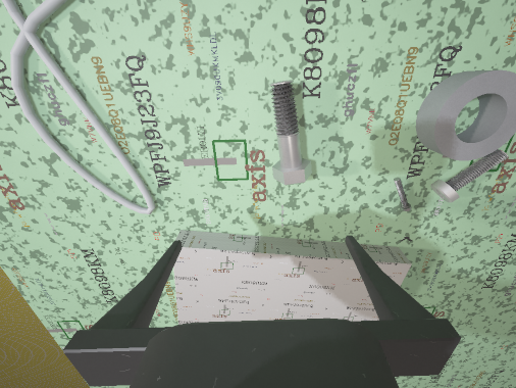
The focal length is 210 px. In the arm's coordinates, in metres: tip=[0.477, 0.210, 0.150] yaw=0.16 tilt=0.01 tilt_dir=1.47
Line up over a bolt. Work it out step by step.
Bolt: at (288, 137)
Where the gripper would land: (263, 180)
Gap right in the picture ≈ 0.017 m
Gap up in the picture ≈ 0.042 m
Picture right, in the arm's axes = (cos(yaw), sin(yaw)) = (cos(0.16), sin(0.16)) = (0.987, 0.159)
Picture up, in the arm's axes = (-sin(yaw), cos(yaw)) = (-0.159, 0.987)
Move = gap right × picture right + gap up × picture up = 0.017 × (0.987, 0.159) + 0.042 × (-0.159, 0.987) = (0.010, 0.044) m
Goal = tip + move = (0.477, 0.210) + (0.010, 0.044) = (0.487, 0.254) m
Distance to move = √(0.010² + 0.044²) = 0.045 m
Lined up before the move (within 0.02 m)? 0.045 ≥ 0.02, so no
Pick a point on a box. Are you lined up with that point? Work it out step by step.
Box: at (274, 278)
Where the gripper would land: (263, 180)
Gap right in the picture ≈ 0.007 m
Gap up in the picture ≈ -0.086 m
Picture right, in the arm's axes = (cos(yaw), sin(yaw)) = (cos(0.16), sin(0.16)) = (0.987, 0.159)
Picture up, in the arm's axes = (-sin(yaw), cos(yaw)) = (-0.159, 0.987)
Move = gap right × picture right + gap up × picture up = 0.007 × (0.987, 0.159) + (-0.086) × (-0.159, 0.987) = (0.021, -0.084) m
Goal = tip + move = (0.477, 0.210) + (0.021, -0.084) = (0.498, 0.126) m
Distance to move = √(0.021² + (-0.084)²) = 0.087 m
Lined up (within 0.02 m)? 0.087 ≥ 0.02, so no
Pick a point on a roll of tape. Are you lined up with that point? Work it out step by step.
Roll of tape: at (488, 119)
Where the gripper would land: (263, 180)
Gap right in the picture ≈ 0.158 m
Gap up in the picture ≈ 0.048 m
Picture right, in the arm's axes = (cos(yaw), sin(yaw)) = (cos(0.16), sin(0.16)) = (0.987, 0.159)
Picture up, in the arm's axes = (-sin(yaw), cos(yaw)) = (-0.159, 0.987)
Move = gap right × picture right + gap up × picture up = 0.158 × (0.987, 0.159) + 0.048 × (-0.159, 0.987) = (0.148, 0.072) m
Goal = tip + move = (0.477, 0.210) + (0.148, 0.072) = (0.625, 0.282) m
Distance to move = √(0.148² + 0.072²) = 0.165 m
Lined up (within 0.02 m)? 0.165 ≥ 0.02, so no
